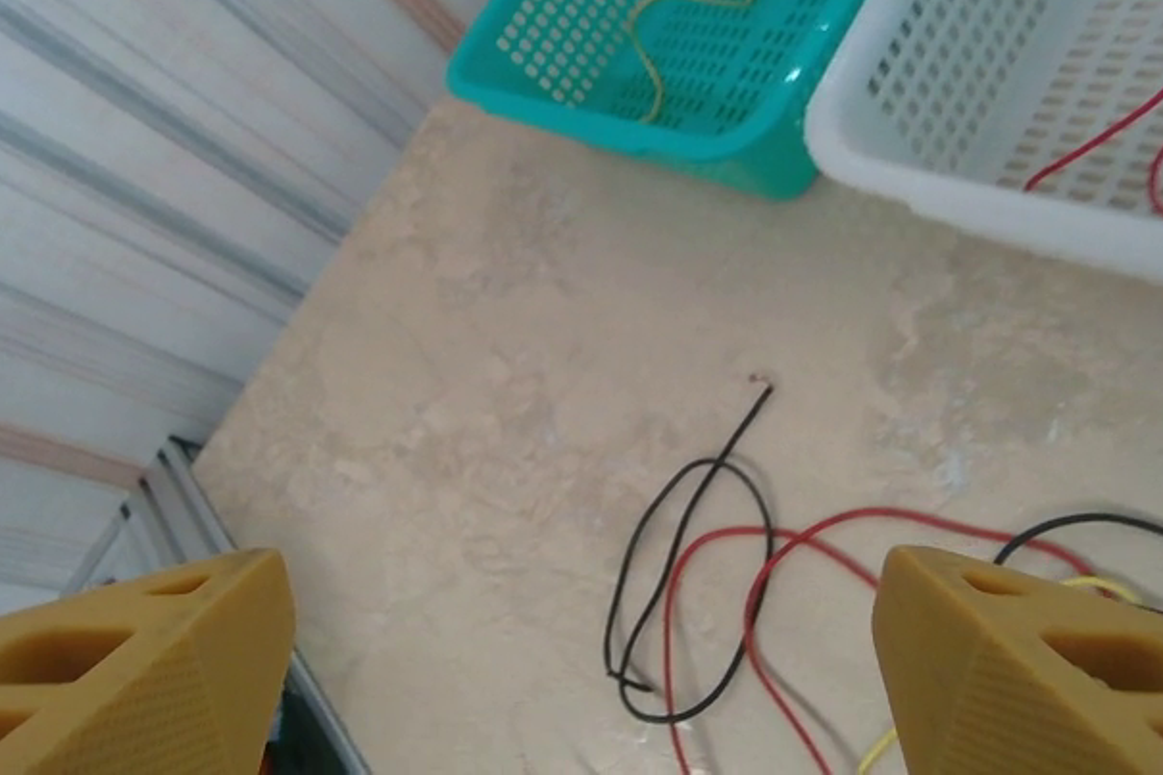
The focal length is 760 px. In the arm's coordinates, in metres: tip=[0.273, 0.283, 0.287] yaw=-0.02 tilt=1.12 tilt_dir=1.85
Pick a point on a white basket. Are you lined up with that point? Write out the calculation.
White basket: pixel (1027, 14)
Spot straight below the gripper: (961, 724)
Gap right in the picture ≈ 0.114 m
Gap up in the picture ≈ 0.298 m
Picture right, in the arm's axes = (cos(yaw), sin(yaw)) = (cos(-0.02), sin(-0.02)) = (1.000, -0.020)
Picture up, in the arm's axes = (-sin(yaw), cos(yaw)) = (0.020, 1.000)
Move = gap right * picture right + gap up * picture up = 0.114 * (1.000, -0.020) + 0.298 * (0.020, 1.000) = (0.120, 0.296) m
Goal = tip + move = (0.273, 0.283) + (0.120, 0.296) = (0.393, 0.579) m
Length of the move = sqrt(0.120^2 + 0.296^2) = 0.319 m
Lined up (within 0.02 m)? 0.319 >= 0.02, so no
